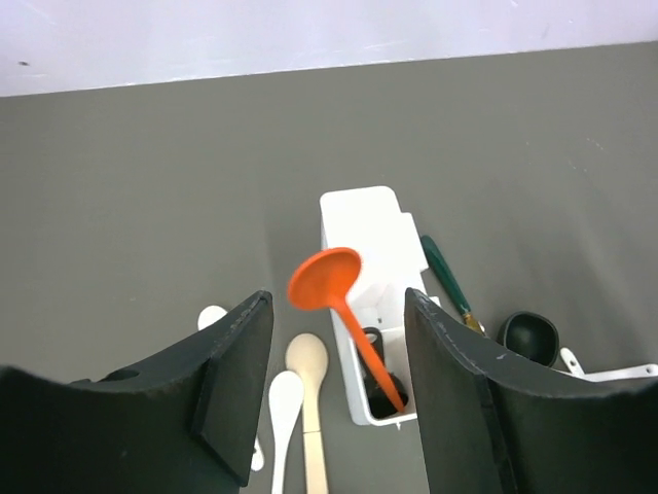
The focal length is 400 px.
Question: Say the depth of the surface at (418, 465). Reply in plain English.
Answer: The surface at (418, 465) has a depth from the camera of 30.1 centimetres.

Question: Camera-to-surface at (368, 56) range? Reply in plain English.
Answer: The distance from the camera to the surface at (368, 56) comes out to 48.6 centimetres.

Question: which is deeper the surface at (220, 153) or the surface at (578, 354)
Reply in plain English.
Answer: In this photo, of the surface at (220, 153) and the surface at (578, 354), the more distant one is the surface at (220, 153).

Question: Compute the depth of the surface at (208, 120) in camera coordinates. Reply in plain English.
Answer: From the lens, the surface at (208, 120) is about 43.7 centimetres away.

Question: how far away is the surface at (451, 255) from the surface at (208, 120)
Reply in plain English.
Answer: The vector from the surface at (208, 120) to the surface at (451, 255) has a length of 29.4 centimetres.

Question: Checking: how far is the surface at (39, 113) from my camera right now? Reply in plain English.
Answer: The distance from the camera to the surface at (39, 113) comes out to 42.7 centimetres.

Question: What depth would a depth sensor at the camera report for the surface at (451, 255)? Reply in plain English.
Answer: The distance from the camera to the surface at (451, 255) is 38.3 centimetres.

